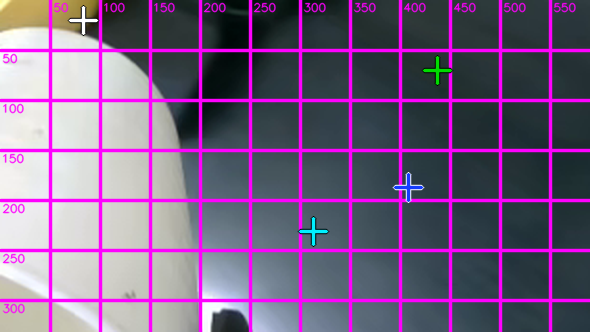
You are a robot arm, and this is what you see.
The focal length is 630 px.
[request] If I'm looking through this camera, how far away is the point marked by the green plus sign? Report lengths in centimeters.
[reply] 31.2 centimetres
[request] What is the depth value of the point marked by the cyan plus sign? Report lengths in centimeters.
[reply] 32.3 centimetres
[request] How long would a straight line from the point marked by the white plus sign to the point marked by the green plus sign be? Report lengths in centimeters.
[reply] 19.3 centimetres
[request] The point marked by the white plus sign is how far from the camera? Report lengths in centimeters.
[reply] 34.1 centimetres
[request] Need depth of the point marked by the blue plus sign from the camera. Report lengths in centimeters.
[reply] 31.4 centimetres
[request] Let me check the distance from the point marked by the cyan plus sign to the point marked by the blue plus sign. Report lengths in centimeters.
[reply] 5.1 centimetres
